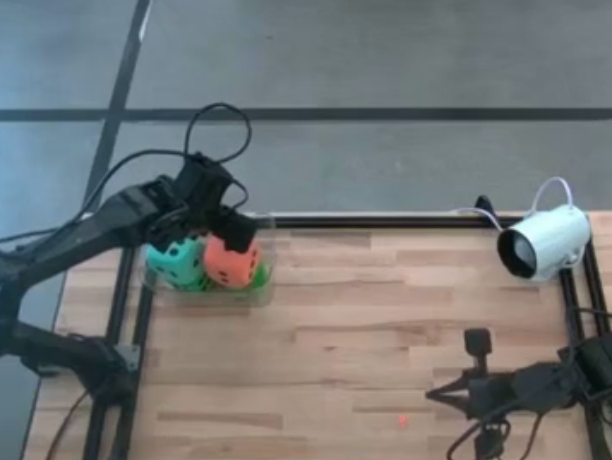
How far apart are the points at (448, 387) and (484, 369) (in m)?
0.059
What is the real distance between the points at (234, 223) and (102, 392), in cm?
36.9
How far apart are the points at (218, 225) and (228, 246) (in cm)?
3.8
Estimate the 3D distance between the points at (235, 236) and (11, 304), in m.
0.347
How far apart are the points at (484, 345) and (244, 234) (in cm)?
42.3
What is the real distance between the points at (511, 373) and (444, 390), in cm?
10.1
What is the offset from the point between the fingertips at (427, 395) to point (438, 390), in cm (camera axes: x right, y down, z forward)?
1.3, -1.1, -1.6
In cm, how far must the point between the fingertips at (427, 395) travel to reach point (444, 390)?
3.4
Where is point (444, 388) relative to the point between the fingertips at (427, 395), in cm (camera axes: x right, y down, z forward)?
2.2, -1.4, -2.2
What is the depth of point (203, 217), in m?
0.853
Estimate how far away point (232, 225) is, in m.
0.903
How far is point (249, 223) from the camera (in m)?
0.902
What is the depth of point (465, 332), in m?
0.783
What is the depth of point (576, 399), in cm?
73.2
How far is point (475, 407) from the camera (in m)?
0.723
